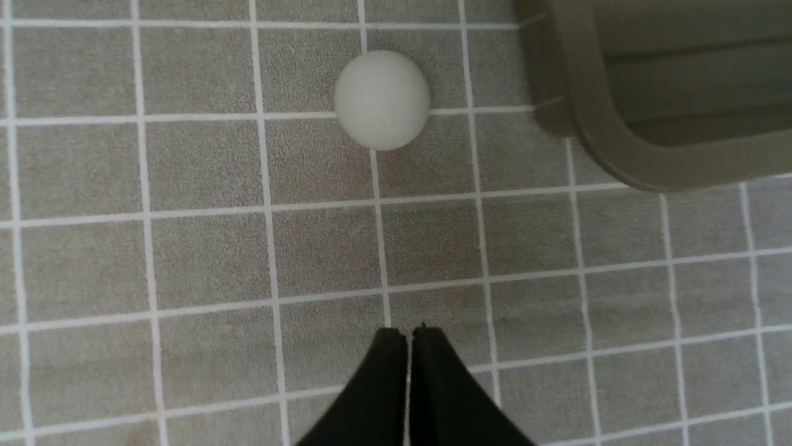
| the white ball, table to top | 3.4 cm. |
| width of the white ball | 3.8 cm. |
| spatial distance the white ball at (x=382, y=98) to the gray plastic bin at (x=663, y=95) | 15.2 cm. |
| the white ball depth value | 21.9 cm. |
